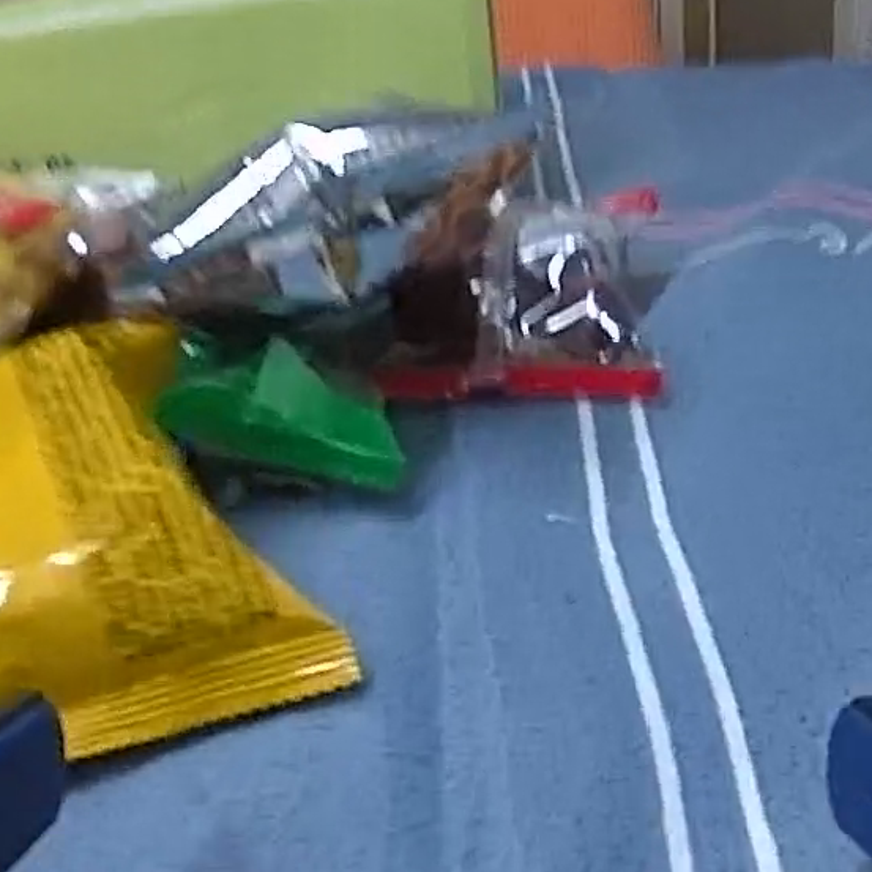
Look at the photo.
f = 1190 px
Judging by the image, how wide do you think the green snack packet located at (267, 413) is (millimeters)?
Roughly 27 mm
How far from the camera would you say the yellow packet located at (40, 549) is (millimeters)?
Roughly 198 mm
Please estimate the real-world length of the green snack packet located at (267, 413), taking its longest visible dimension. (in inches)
Roughly 1.9 in
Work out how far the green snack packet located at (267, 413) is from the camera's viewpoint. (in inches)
Roughly 10.0 in
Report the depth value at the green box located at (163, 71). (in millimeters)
Roughly 397 mm
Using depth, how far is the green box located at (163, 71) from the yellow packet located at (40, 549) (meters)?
Roughly 0.248 m
